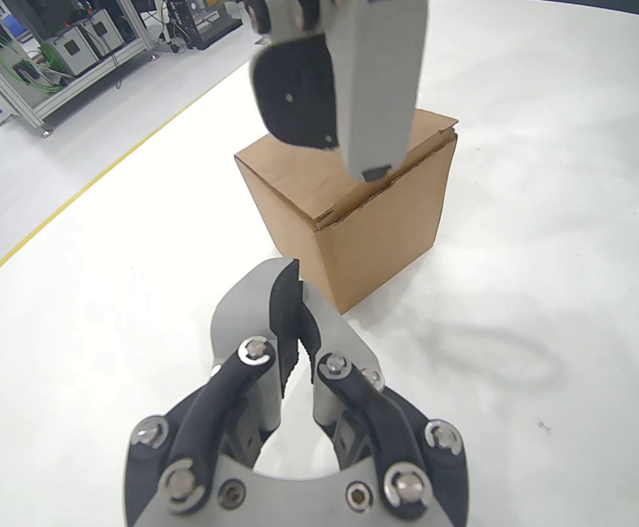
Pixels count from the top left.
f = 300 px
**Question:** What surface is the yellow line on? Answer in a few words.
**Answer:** On the floor

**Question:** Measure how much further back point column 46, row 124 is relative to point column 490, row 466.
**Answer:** The gap is 2.046 meters.

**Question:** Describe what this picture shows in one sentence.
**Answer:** A robot gripper is seen close up in front of a closed brown cardboard box on a shiny white floor, with equipment on a metal frame in the background.

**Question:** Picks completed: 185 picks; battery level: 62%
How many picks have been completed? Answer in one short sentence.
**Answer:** 185 picks have been completed.

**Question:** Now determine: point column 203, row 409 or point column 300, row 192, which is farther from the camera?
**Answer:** Point column 300, row 192 lies farther out.

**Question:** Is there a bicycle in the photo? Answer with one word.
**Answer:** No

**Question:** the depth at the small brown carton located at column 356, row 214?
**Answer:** I'd say 0.134 meters.

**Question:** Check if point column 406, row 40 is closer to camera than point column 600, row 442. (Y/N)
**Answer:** Y

